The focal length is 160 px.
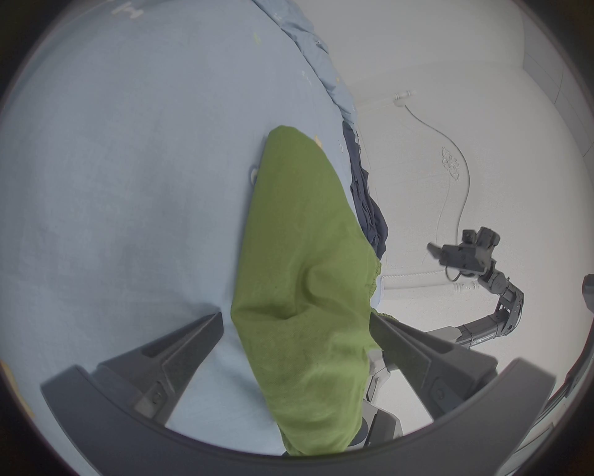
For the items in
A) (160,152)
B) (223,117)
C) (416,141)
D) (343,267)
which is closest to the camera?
(160,152)

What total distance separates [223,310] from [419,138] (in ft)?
4.215

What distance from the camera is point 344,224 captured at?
0.635 ft

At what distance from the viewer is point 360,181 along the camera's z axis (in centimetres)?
56.6

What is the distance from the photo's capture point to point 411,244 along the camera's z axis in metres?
0.767

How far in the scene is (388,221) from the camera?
2.814 ft

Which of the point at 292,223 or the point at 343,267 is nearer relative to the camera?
the point at 292,223

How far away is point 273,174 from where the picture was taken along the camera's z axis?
0.115 meters

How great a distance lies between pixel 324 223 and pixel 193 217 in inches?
4.62

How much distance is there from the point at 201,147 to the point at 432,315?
1.070m

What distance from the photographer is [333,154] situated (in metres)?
0.356

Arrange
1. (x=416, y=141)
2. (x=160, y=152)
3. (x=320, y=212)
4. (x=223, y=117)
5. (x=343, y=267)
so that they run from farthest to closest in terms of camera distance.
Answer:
(x=416, y=141) → (x=343, y=267) → (x=320, y=212) → (x=223, y=117) → (x=160, y=152)

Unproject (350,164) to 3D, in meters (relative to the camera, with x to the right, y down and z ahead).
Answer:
(0.198, -0.272, 0.546)

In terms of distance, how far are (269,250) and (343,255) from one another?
0.104 m

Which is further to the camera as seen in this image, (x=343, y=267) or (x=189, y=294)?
(x=343, y=267)

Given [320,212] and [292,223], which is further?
[320,212]

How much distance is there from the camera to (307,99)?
0.278m

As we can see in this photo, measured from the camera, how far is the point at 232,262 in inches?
3.81

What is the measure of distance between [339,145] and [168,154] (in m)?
0.491

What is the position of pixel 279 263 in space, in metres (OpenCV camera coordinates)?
(-0.012, 0.017, 0.107)

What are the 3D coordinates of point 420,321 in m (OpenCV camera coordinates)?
(0.669, 0.447, 0.671)

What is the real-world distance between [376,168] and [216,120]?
1078mm

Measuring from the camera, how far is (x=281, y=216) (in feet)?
0.367
